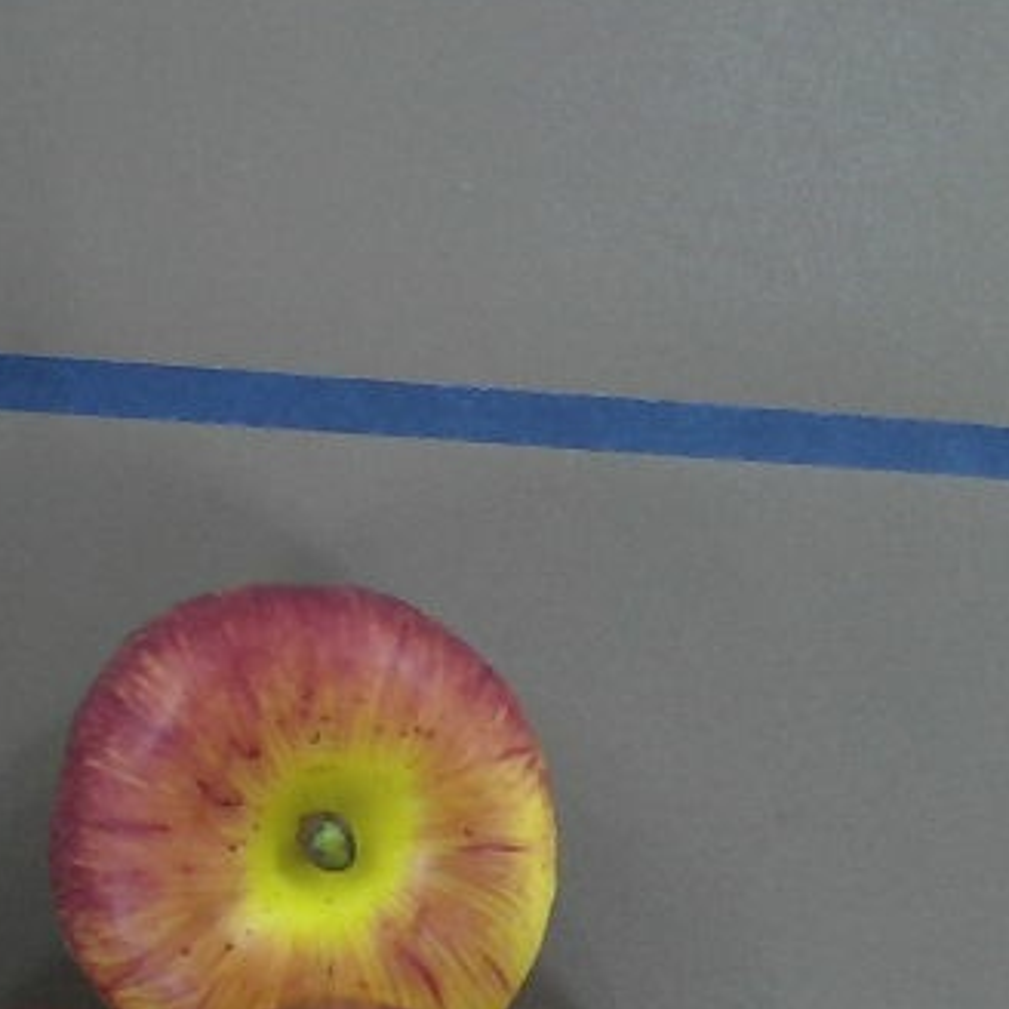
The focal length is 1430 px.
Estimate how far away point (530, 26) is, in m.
0.256
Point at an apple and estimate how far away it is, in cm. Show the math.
Position in the image: (306, 807)
Edges: (55, 827), (552, 797)
Apparent size = sqrt((552 - 55)^2 + (827 - 797)^2) = 498 px
Physical size ≈ 6.5 cm
Distance = focal length * physical size / apparent size = 1430 * 6.5 / 498 = 18.7 cm
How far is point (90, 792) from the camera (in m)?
0.182
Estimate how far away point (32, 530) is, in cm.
23.9
